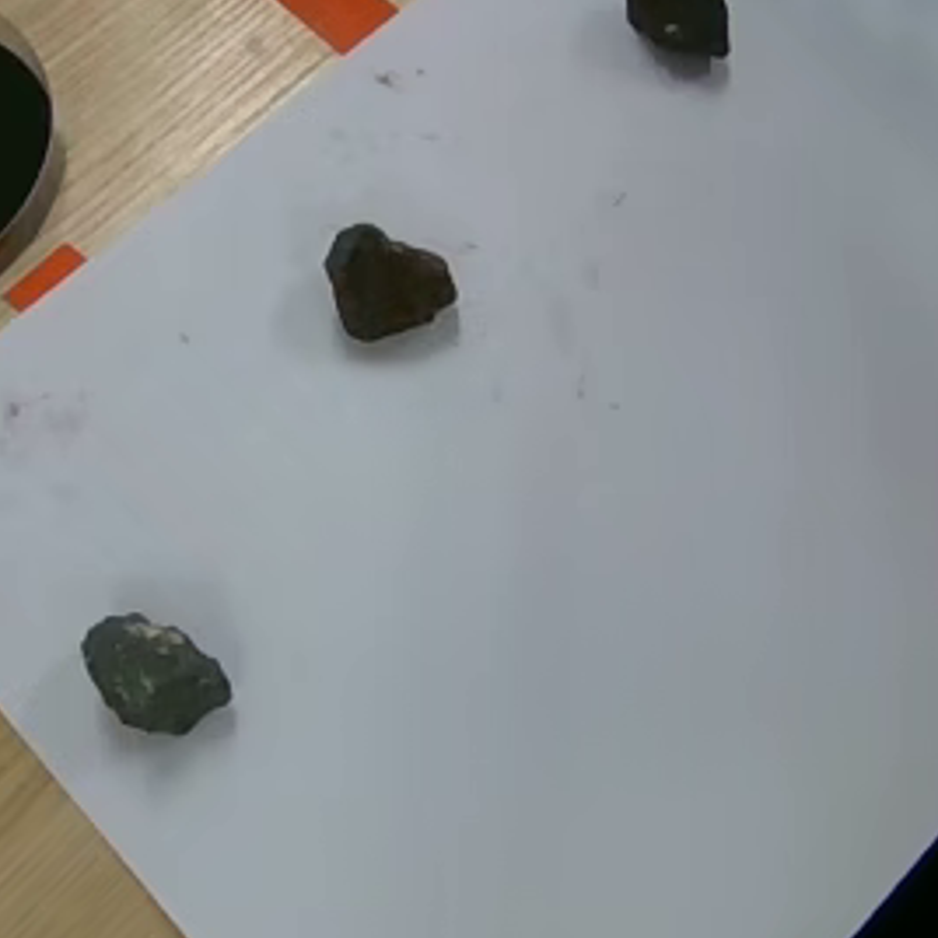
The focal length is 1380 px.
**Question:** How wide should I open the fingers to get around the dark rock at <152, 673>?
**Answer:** 1.0 inches

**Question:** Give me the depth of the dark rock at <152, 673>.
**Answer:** 10.2 inches

